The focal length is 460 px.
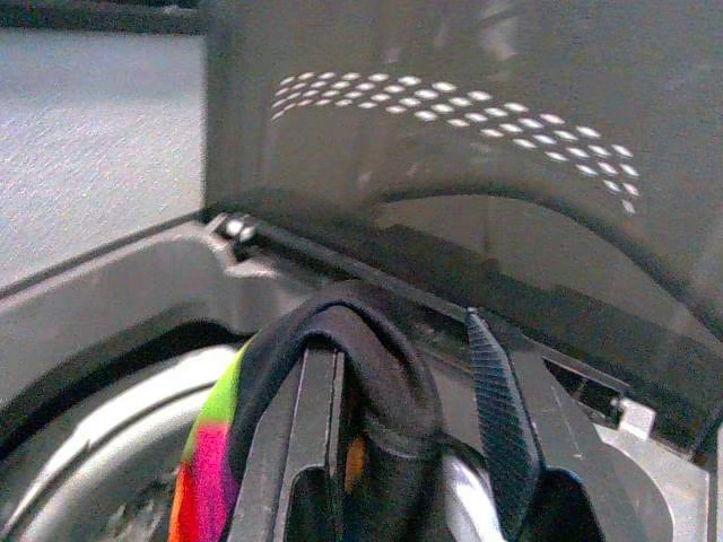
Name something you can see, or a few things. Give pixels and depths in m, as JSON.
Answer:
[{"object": "cloth", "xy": [339, 339], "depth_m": 0.092}]

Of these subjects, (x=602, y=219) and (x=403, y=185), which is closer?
(x=602, y=219)

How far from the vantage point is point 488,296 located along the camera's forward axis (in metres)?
0.33

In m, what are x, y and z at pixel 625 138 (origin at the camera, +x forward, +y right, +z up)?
(0.248, 0.144, 0.069)

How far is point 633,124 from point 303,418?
24.9cm

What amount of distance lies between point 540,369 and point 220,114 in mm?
402

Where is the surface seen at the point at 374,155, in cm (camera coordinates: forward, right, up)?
(35.3, 1.0, 8.5)

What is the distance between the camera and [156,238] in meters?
0.41

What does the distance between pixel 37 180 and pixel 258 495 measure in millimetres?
359

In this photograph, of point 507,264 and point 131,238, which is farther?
point 131,238

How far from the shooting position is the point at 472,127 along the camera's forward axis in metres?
0.30

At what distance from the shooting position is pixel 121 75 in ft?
1.15

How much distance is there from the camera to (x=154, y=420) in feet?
1.33

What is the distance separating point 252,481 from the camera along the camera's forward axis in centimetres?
6.7

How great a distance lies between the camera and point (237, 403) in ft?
0.36

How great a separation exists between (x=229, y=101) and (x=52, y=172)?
15.4 centimetres

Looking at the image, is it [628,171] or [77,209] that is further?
[77,209]

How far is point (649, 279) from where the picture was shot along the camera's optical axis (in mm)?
266
